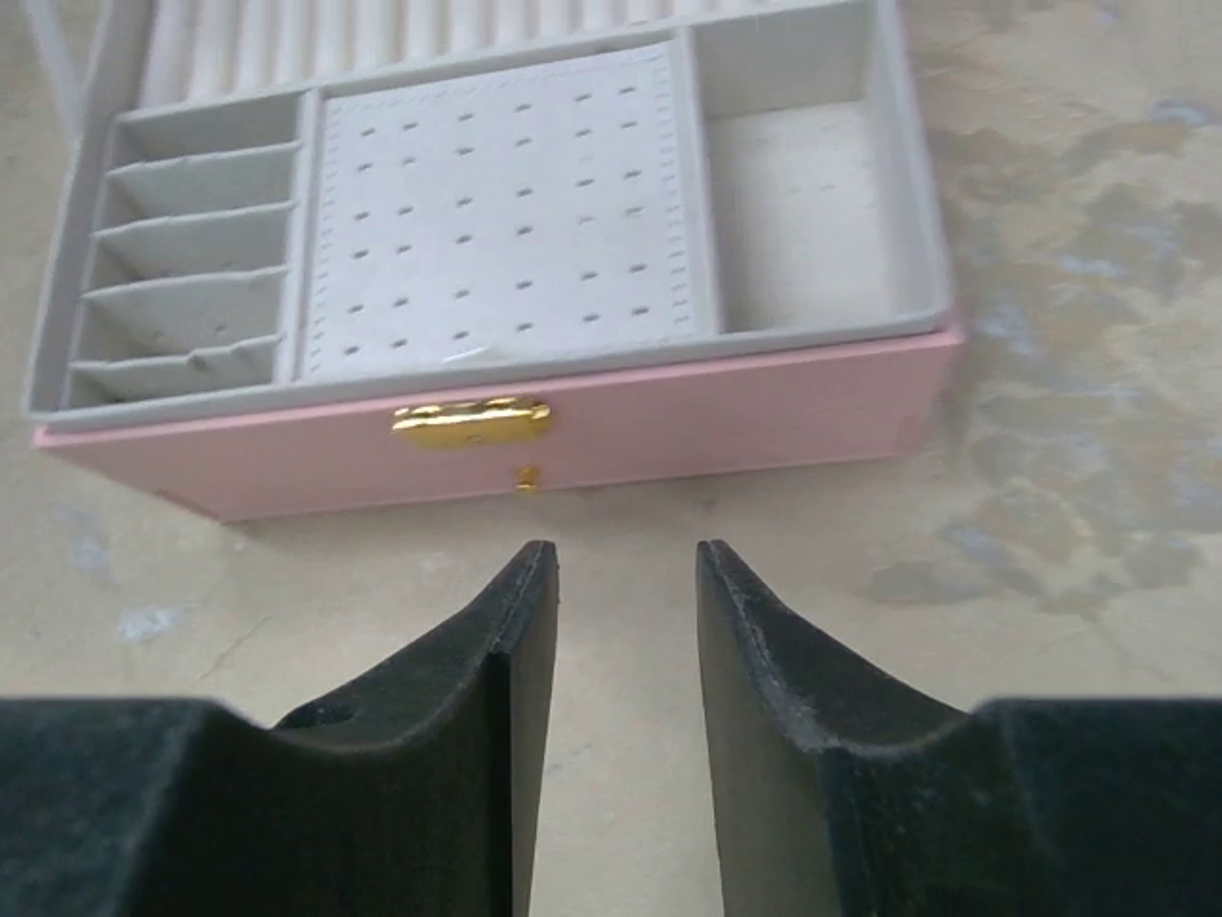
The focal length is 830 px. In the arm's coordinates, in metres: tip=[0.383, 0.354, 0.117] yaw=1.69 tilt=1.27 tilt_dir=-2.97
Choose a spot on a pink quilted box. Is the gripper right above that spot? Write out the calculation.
Pink quilted box: at (497, 249)
Where the gripper would land: (680, 648)
Gap right in the picture ≈ -0.039 m
Gap up in the picture ≈ 0.089 m
Picture right, in the arm's axes = (cos(yaw), sin(yaw)) = (cos(1.69), sin(1.69)) = (-0.119, 0.993)
Picture up, in the arm's axes = (-sin(yaw), cos(yaw)) = (-0.993, -0.119)
Move = gap right * picture right + gap up * picture up = -0.039 * (-0.119, 0.993) + 0.089 * (-0.993, -0.119) = (-0.084, -0.049) m
New position = tip + move = (0.383, 0.354) + (-0.084, -0.049) = (0.299, 0.305) m
Length of the move = sqrt((-0.084)^2 + (-0.049)^2) = 0.097 m
Lined up (within 0.02 m)? 0.097 >= 0.02, so no
